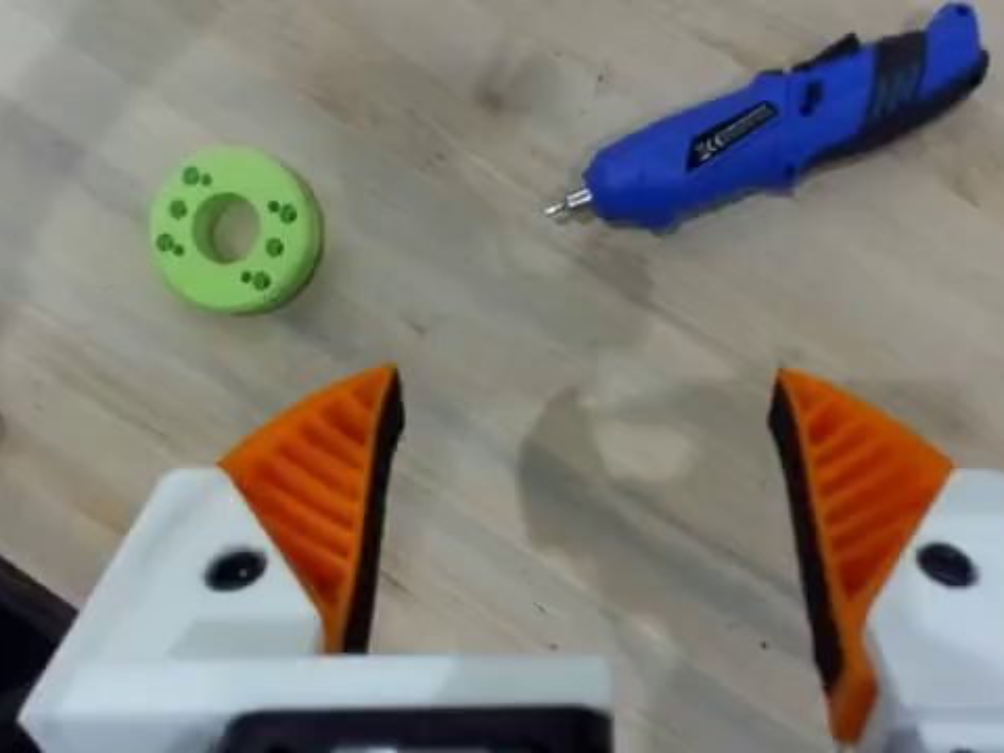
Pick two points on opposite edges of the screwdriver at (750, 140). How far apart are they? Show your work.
Actual span ≈ 20.3 cm
Opposite edges: (590, 212), (978, 39)
Span in pixels = √((978 − 590)² + (212 − 39)²) = 425 px
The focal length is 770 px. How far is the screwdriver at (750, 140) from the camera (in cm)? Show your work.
Depth = focal length × actual span / span in pixels = 770 × 20.3 / 425 = 36.8 cm
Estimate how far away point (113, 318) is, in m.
0.44
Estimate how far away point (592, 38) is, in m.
0.42
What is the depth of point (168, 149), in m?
0.43
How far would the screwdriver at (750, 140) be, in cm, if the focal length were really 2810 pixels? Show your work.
Depth = focal length × actual span / span in pixels = 2810 × 20.3 / 425 = 134.2 cm
